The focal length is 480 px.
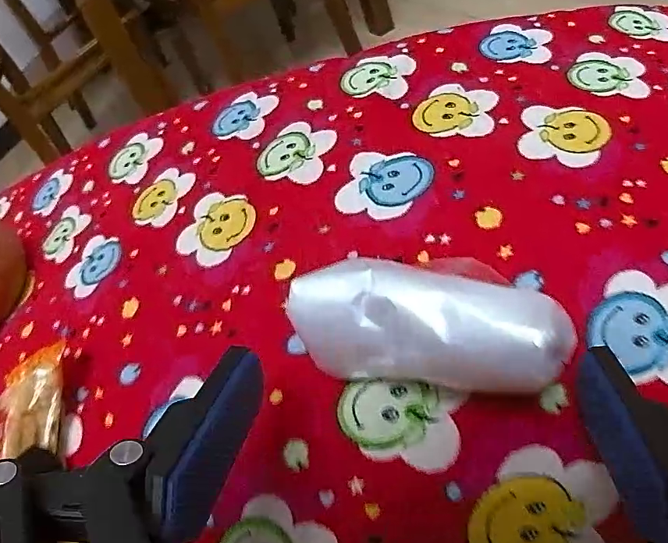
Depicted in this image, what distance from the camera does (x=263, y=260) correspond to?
0.178m

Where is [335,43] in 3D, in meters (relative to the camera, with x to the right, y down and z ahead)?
(-0.016, -0.696, 1.372)

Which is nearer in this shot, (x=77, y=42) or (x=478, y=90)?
(x=478, y=90)

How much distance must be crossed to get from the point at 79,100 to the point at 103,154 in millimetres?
1601

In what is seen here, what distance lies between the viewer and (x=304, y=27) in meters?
1.511

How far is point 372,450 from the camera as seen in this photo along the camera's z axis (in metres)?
0.125

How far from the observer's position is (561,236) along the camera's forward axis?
14.1 centimetres

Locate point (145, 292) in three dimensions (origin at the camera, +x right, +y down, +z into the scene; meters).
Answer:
(-0.079, 0.010, 0.191)

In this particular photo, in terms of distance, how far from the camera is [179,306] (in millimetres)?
179

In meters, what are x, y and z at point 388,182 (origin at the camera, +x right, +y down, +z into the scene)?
(0.020, -0.034, 0.179)

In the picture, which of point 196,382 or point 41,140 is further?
point 41,140

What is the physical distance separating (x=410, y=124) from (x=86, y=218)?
18.0 cm

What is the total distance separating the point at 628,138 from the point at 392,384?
12.6 centimetres

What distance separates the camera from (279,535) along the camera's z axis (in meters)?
0.119

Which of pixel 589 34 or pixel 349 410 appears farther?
pixel 589 34

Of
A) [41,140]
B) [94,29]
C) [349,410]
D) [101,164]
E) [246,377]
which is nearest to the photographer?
[246,377]

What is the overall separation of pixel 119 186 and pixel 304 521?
202 mm

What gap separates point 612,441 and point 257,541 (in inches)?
3.77

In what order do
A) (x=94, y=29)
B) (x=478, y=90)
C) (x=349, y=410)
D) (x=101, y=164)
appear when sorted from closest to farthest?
(x=349, y=410) < (x=478, y=90) < (x=101, y=164) < (x=94, y=29)

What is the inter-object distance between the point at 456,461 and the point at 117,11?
1.095m

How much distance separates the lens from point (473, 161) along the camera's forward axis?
0.563 feet

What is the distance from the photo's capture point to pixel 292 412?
13.9 cm

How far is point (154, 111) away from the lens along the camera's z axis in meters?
1.073
